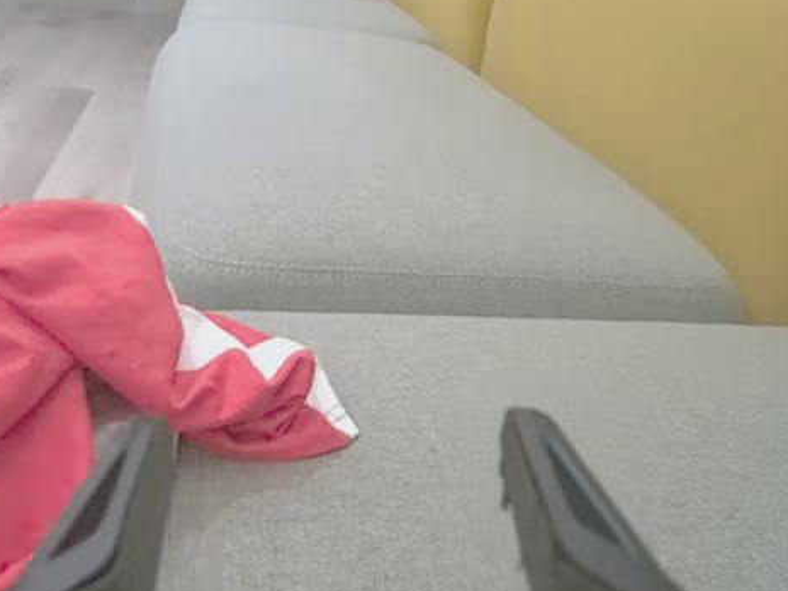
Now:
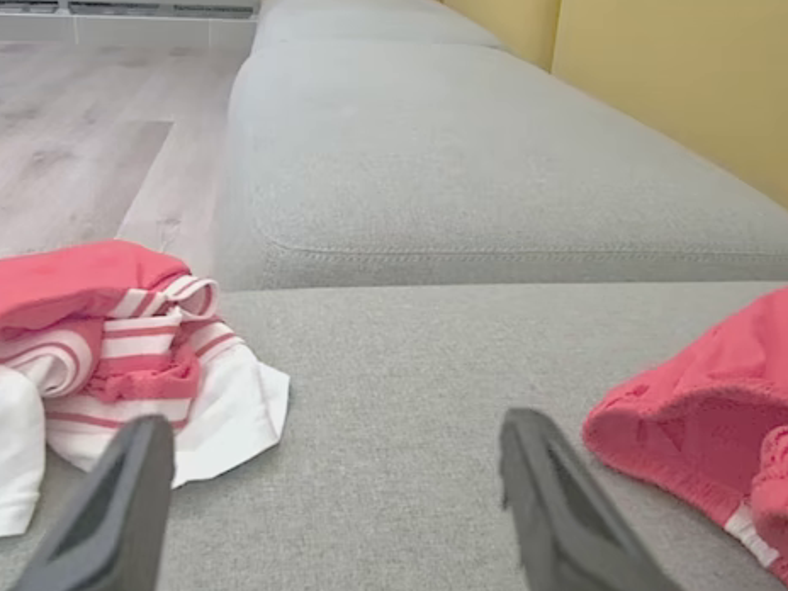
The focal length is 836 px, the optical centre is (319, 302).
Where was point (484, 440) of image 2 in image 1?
[381, 515]
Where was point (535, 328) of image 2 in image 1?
[443, 378]
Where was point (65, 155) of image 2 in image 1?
out of view
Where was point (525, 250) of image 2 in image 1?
[440, 273]
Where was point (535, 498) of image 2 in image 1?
on the gripper
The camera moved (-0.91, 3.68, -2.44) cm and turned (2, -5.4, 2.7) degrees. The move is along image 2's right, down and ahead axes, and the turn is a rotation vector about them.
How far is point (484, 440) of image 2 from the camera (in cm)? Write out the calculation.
Match in image 1: (381, 515)
Lens distortion: small
Corrected for the turn = (381, 515) rotated by (-2, 5.4, -2.7) degrees = (473, 544)
Shift in y = 544 - 440 = 104 px
Pixels from centre = 544 - 302 = 242 px
Depth = (focal length * move down - pixels from centre * move ahead) / shift = (836 * 3.68 - 242 * (-2.44)) / 104 = (3076.48 - (-590.48)) / 104 = 3666.96 / 104 = 35.3 cm
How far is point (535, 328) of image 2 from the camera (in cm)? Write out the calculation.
Match in image 1: (443, 378)
Lens distortion: small
Corrected for the turn = (443, 378) rotated by (-2, 5.4, -2.7) degrees = (530, 401)
Shift in y = 401 - 328 = 73 px
Pixels from centre = 401 - 302 = 99 px
Depth = (focal length * move down - pixels from centre * move ahead) / shift = (836 * 3.68 - 99 * (-2.44)) / 73 = (3076.48 - (-241.56)) / 73 = 3318.04 / 73 = 45.5 cm
